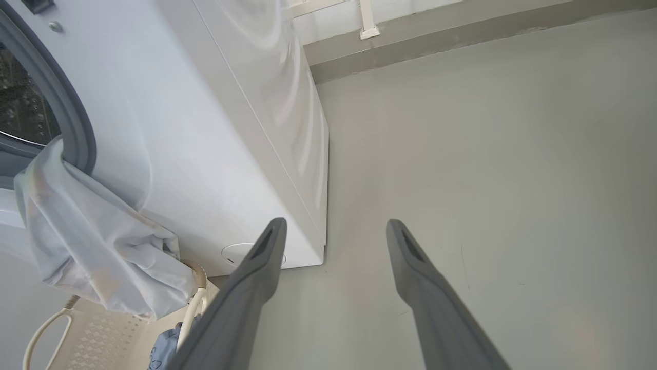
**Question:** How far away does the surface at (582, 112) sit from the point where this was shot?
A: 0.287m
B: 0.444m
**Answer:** B

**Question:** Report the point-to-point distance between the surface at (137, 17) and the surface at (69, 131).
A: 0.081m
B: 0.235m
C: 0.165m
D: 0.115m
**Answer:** C

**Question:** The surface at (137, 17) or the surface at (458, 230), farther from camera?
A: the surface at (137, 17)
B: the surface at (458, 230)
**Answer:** B

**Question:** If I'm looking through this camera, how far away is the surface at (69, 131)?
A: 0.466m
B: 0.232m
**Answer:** B

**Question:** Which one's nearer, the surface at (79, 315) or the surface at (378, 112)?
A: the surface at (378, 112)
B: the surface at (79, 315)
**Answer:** B

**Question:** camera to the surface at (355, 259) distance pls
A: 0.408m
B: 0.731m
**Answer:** A

